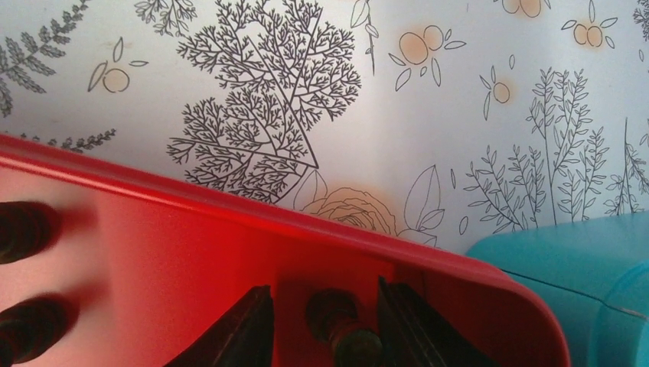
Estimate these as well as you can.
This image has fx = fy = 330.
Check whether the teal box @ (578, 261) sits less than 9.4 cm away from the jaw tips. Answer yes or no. yes
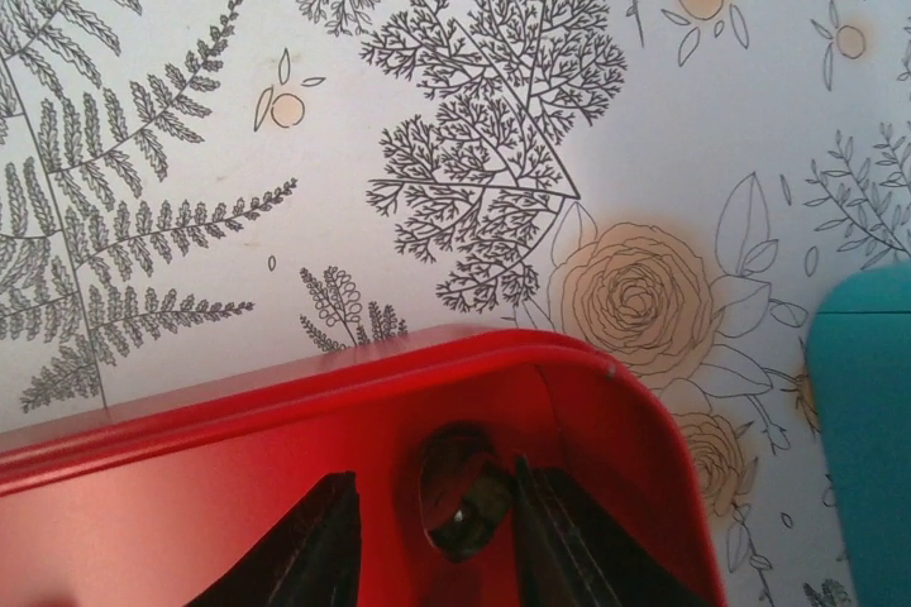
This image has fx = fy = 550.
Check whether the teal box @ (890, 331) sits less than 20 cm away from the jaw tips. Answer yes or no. yes
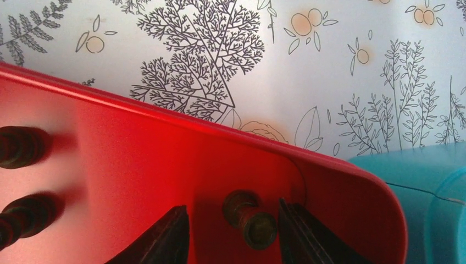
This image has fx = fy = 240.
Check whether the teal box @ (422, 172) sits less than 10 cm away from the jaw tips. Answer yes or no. yes
